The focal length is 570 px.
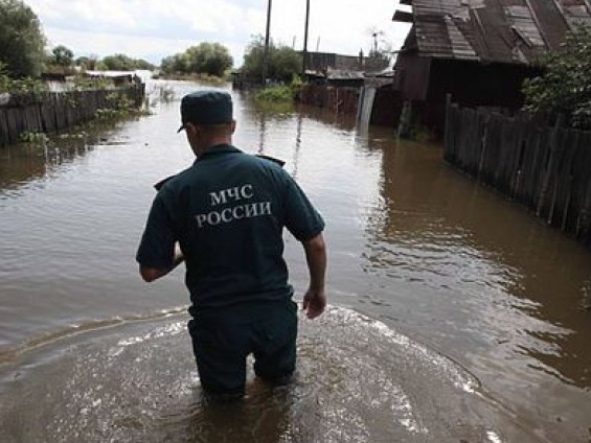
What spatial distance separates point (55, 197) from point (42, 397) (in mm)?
5708

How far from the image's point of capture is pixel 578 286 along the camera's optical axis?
19.1ft

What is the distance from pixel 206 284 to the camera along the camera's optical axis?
2.67m

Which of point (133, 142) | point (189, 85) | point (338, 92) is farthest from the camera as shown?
point (189, 85)

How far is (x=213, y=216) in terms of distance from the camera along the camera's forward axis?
2.54 meters

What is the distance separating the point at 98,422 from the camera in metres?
3.06

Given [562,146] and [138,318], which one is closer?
[138,318]

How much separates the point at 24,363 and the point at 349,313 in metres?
2.47

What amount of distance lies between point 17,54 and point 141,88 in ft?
58.0

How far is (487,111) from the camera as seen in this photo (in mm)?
11903

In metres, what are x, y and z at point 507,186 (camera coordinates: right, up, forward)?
(3.48, 0.58, 9.58)

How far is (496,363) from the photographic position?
4.17m

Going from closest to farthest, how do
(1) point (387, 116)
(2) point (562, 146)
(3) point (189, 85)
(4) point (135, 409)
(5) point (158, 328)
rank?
(4) point (135, 409) → (5) point (158, 328) → (2) point (562, 146) → (1) point (387, 116) → (3) point (189, 85)

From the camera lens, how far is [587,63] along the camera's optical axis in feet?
28.9

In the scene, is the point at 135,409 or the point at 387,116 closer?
the point at 135,409

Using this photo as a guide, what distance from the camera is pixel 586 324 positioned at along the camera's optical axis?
4926mm

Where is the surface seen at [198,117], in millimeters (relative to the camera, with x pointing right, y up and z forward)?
(-435, 465, 2525)

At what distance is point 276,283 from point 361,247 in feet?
13.6

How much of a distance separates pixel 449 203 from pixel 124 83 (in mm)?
24486

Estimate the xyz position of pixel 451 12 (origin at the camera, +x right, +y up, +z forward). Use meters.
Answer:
(4.90, 6.62, 18.14)

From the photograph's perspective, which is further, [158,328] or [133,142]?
[133,142]

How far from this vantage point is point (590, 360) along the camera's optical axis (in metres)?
4.29

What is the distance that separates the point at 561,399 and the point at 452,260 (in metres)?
2.85
